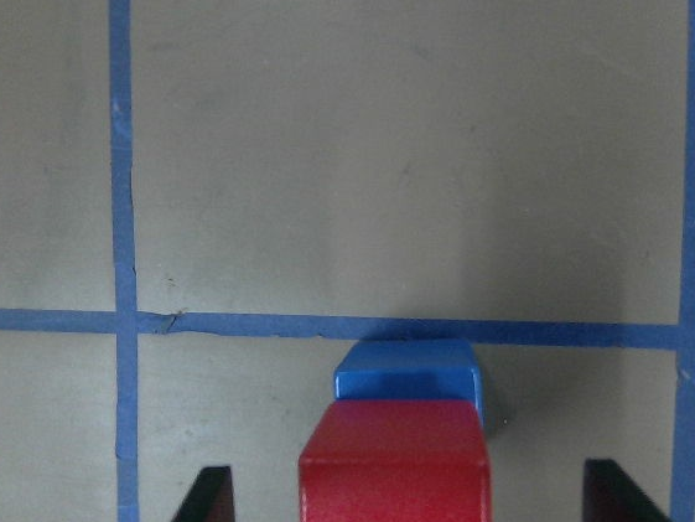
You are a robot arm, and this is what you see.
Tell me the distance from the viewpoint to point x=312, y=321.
24.7 centimeters.
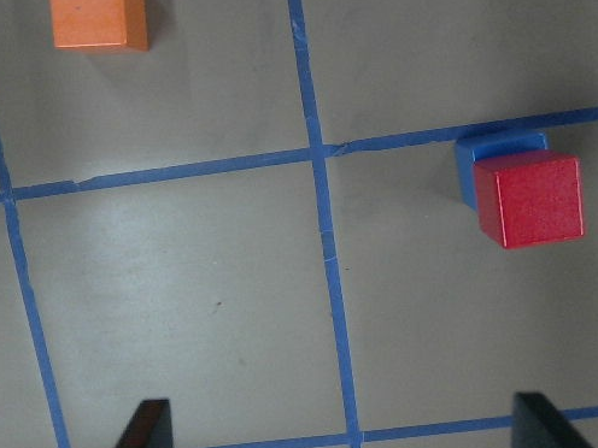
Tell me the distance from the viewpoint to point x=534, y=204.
33.5 centimeters.
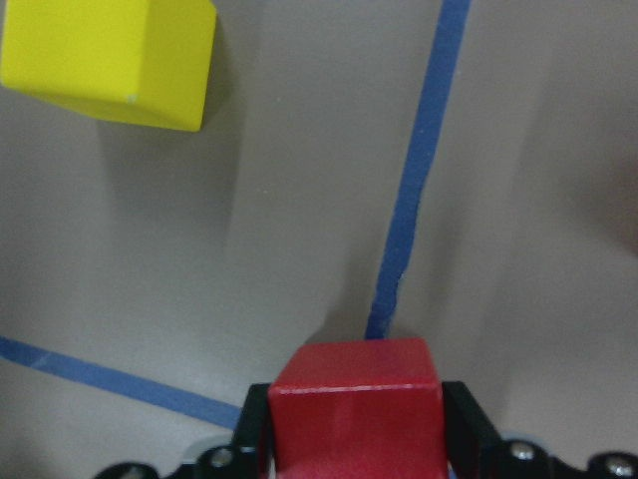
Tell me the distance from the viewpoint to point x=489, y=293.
17.0 centimeters.
